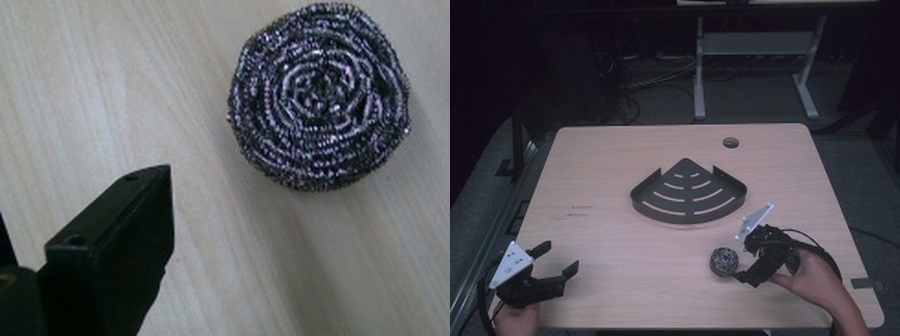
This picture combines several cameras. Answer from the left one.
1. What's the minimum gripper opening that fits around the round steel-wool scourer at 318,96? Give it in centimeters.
5.4 centimeters wide.
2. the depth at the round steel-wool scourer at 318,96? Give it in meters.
Estimated at 0.117 meters.
